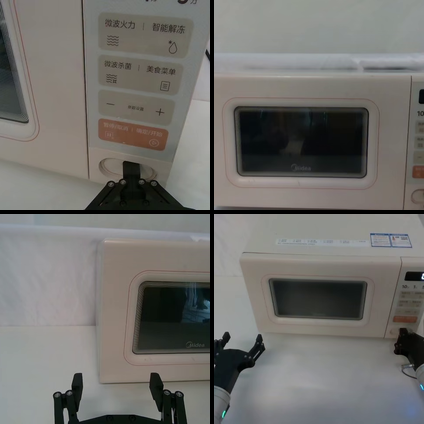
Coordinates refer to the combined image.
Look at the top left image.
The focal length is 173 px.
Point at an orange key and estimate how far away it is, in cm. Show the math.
Location: (132, 135)
Edges: (98, 129), (167, 140)
Span in the image = sqrt((167 - 98)^2 + (140 - 129)^2) = 70 px
Real span ≈ 5.9 cm
Depth = focal length * real span / span in the image = 173 * 5.9 / 70 = 14.6 cm
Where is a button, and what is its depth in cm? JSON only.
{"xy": [114, 167], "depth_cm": 17.1}
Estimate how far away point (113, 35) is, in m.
0.111
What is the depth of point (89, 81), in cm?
13.0
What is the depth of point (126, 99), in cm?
13.0
